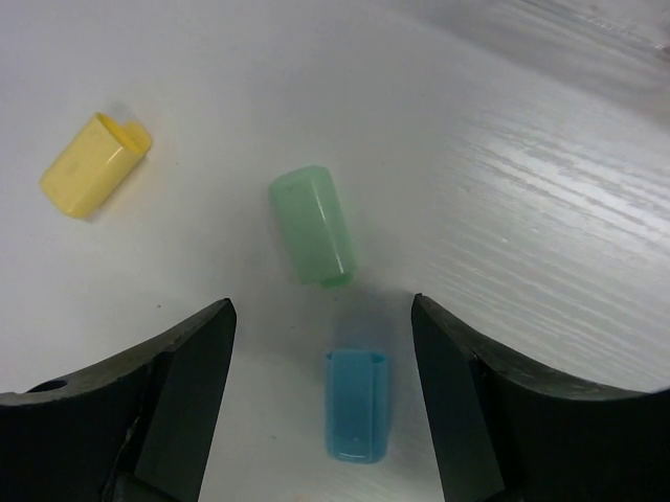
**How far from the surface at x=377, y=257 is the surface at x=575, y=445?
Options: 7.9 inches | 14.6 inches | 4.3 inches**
4.3 inches

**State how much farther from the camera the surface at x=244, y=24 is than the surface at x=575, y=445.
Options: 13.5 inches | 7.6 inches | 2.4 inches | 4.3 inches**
4.3 inches

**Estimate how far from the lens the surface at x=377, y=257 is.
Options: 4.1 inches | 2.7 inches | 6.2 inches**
6.2 inches

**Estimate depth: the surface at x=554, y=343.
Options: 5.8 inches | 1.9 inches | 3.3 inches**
5.8 inches

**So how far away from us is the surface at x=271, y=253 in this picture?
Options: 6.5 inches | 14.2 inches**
6.5 inches

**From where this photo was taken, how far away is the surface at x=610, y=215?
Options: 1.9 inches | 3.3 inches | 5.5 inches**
5.5 inches

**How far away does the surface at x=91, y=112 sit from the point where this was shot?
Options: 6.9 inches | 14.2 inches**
6.9 inches

